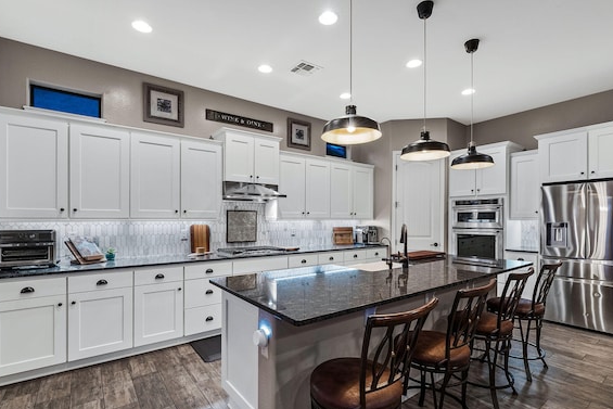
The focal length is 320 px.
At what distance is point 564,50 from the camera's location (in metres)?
3.30

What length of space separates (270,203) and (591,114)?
4806 mm

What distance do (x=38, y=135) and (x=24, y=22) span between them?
997mm

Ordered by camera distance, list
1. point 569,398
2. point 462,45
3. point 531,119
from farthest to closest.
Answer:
point 531,119
point 462,45
point 569,398

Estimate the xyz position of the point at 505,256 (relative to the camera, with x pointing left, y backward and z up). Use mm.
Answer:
(-3054, -4760, -805)

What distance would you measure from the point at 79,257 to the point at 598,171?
604 centimetres

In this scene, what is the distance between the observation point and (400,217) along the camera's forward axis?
556cm

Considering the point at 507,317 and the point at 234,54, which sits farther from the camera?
the point at 234,54

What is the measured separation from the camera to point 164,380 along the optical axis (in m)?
2.73

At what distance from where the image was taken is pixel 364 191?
229 inches

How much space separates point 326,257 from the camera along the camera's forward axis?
15.6ft

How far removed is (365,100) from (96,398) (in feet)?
15.1

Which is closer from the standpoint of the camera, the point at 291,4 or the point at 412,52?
the point at 291,4

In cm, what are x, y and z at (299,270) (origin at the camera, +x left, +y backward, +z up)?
(5, -274, -58)

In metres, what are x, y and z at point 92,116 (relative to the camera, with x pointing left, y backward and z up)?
(2.44, -3.70, 1.00)

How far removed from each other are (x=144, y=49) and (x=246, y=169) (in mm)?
1725

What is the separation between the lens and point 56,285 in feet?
9.22

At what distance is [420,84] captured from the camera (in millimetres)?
4150

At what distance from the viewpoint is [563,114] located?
471 cm

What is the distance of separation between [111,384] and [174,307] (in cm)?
88

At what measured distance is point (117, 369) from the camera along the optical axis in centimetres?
295

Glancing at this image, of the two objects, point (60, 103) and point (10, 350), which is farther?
point (60, 103)

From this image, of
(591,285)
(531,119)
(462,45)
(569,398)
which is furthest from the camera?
(531,119)
